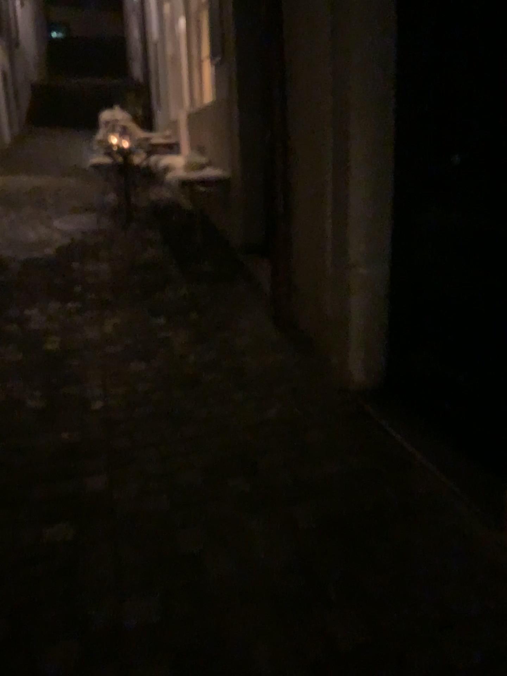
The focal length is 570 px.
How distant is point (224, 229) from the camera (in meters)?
4.83

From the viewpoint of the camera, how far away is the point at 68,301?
363 centimetres

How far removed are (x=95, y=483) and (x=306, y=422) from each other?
2.77 ft

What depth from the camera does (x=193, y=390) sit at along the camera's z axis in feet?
8.39

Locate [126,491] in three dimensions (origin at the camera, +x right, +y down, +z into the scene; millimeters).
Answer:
(-427, 546, 1925)

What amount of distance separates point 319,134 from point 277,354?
1068 millimetres

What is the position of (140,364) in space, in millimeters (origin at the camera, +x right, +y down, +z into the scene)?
(-556, 167, 2799)

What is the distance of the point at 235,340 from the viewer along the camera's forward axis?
119 inches

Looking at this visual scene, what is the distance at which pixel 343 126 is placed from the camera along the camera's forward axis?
2229 mm

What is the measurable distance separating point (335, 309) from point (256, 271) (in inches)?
59.0

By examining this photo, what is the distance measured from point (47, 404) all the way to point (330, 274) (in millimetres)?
1344

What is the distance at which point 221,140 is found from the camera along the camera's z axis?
4625 mm

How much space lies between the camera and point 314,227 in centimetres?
275

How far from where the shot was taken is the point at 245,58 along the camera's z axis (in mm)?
2955

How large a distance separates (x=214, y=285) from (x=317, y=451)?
76.2 inches

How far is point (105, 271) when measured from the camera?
13.7ft

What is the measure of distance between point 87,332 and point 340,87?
6.05ft

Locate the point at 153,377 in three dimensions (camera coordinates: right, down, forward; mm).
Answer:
(-470, 223, 2682)
